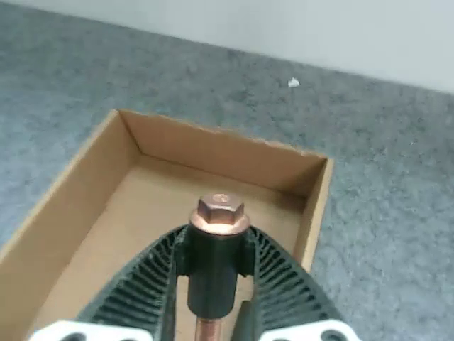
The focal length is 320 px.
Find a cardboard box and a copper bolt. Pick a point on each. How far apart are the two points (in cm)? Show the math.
Cardboard box: pixel (133, 185), depth ≈ 24.5 cm
Copper bolt: pixel (220, 216), depth ≈ 10.8 cm
Offset across the image ≈ 7.3 cm
Depth offset = 24.5 - 10.8 = 13.7 cm
Distance = √(offset across the image² + depth offset²) = √(7.3² + 13.7²) = 15.5 cm
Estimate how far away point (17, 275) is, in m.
0.18
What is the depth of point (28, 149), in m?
0.28
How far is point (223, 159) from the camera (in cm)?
22.9
